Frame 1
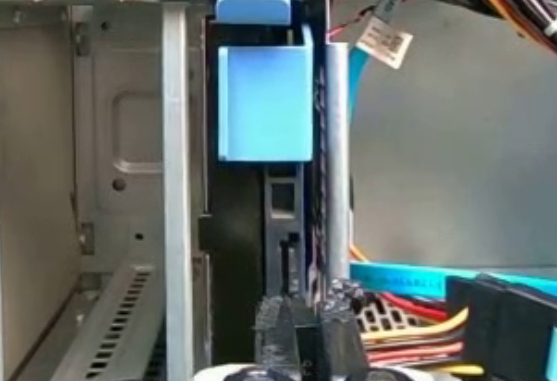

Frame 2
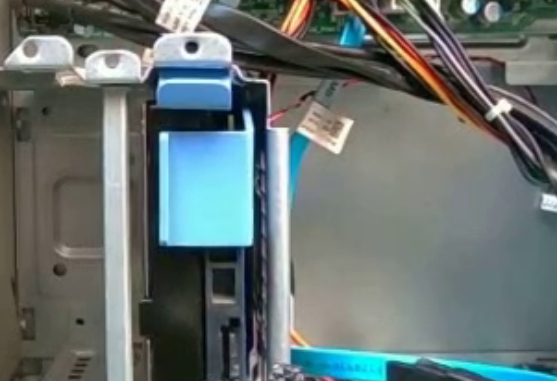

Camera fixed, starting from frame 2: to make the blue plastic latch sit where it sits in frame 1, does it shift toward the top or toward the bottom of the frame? Toward the top.
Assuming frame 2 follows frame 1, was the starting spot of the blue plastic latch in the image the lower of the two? No.
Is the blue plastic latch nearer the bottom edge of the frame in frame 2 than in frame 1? Yes.
